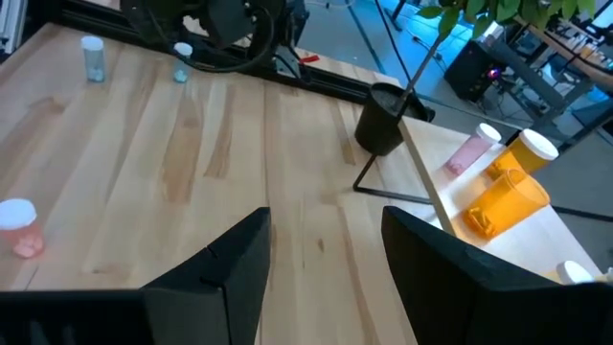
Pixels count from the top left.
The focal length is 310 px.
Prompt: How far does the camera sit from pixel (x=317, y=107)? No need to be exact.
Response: The range from the camera to pixel (x=317, y=107) is 25 inches.

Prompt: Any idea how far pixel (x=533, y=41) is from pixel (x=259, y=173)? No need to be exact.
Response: A straight line from pixel (x=533, y=41) to pixel (x=259, y=173) would be 158 inches long.

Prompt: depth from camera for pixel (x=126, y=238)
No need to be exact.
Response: The photo places pixel (x=126, y=238) at a depth of 13 inches.

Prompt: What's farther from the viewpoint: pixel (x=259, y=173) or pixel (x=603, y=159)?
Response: In this photo, of pixel (x=259, y=173) and pixel (x=603, y=159), the more distant one is pixel (x=603, y=159).

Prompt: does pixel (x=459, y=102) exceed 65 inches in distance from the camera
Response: Yes

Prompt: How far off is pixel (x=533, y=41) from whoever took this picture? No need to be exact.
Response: Pixel (x=533, y=41) sits 129 inches from the camera.

